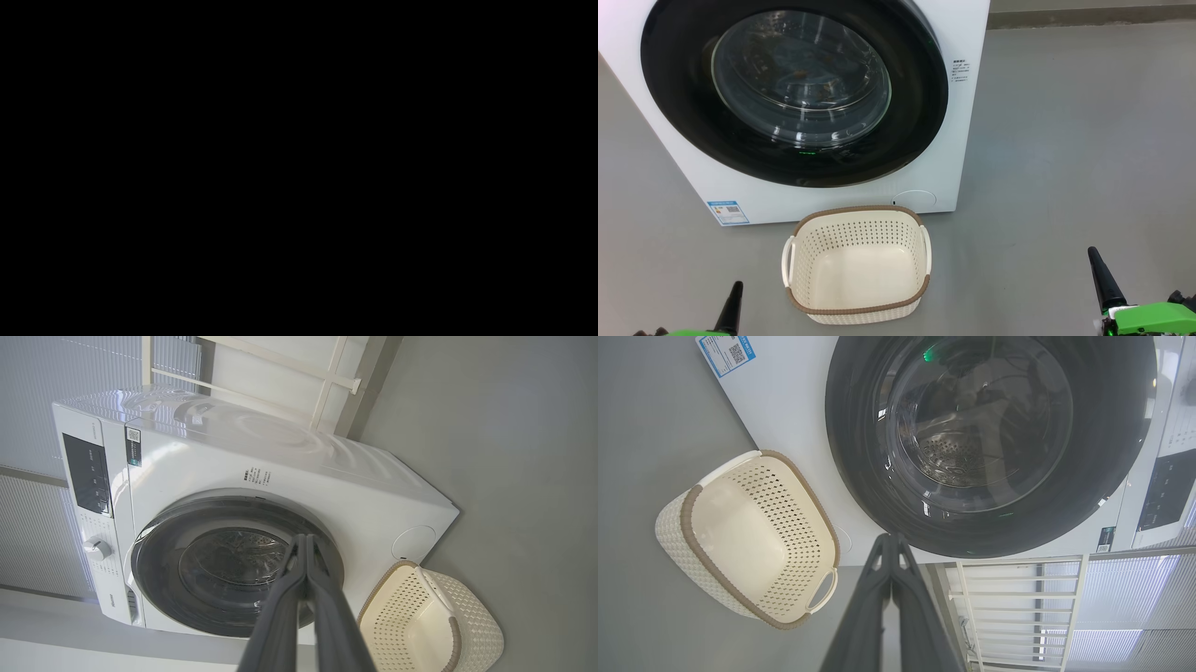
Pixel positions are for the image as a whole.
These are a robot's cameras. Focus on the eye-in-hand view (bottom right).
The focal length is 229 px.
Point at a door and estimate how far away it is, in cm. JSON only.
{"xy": [860, 428], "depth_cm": 36.8}
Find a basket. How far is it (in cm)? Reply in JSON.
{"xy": [686, 513], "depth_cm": 24.9}
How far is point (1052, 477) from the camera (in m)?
0.358
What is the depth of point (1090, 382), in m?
0.276
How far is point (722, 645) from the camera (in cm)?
38.0
